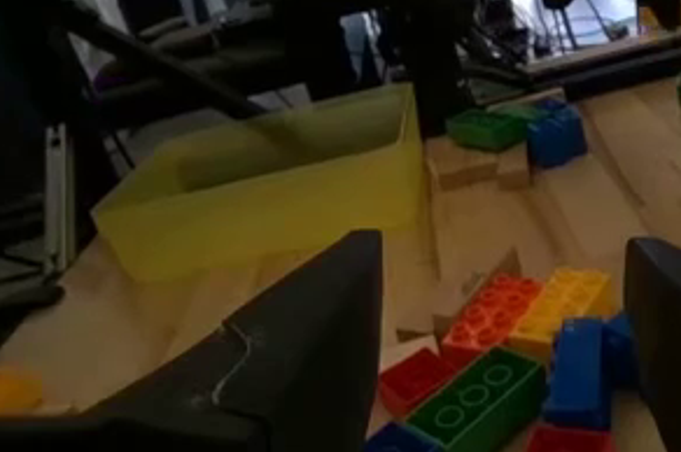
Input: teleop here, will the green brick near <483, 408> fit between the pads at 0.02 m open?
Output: nope
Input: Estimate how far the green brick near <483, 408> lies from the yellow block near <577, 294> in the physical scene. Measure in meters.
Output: roughly 0.096 m
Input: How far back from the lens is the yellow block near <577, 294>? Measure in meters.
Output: roughly 0.403 m
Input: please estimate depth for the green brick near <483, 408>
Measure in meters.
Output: roughly 0.331 m
